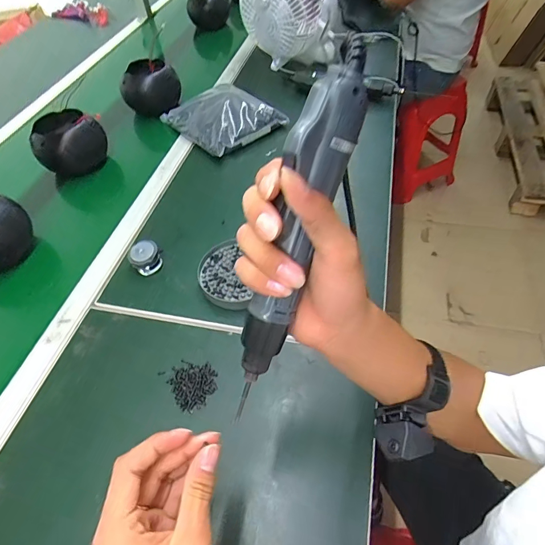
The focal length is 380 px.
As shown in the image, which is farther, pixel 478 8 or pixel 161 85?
pixel 478 8

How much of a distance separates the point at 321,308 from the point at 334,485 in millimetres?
240

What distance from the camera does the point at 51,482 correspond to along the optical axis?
15.51 inches

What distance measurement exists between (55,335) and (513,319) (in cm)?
137.6

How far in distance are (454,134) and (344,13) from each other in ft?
2.65

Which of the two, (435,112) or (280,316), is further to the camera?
(435,112)

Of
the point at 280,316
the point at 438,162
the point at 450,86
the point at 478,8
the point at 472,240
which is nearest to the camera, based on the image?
the point at 280,316

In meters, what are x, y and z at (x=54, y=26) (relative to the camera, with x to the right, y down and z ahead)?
(-0.817, -0.922, 1.408)

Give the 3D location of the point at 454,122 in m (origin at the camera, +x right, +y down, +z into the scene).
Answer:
(0.741, -0.613, 1.535)

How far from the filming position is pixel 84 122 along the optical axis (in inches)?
28.16

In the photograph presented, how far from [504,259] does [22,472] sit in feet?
5.24

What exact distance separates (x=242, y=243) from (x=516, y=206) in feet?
5.64

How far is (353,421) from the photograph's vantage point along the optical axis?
0.42 m

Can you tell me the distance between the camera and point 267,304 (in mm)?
248

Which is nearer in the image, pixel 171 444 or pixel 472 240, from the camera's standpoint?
pixel 171 444

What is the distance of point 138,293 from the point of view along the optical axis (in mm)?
540

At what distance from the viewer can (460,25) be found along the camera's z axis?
3.848ft

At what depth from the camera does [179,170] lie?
722 mm

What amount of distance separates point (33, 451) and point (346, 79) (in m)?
0.47

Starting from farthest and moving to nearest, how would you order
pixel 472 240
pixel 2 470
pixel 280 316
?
pixel 472 240
pixel 2 470
pixel 280 316

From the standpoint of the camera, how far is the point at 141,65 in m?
0.86

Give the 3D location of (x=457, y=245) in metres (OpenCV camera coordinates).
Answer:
(0.753, -0.110, 1.529)

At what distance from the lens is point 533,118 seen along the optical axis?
1959mm
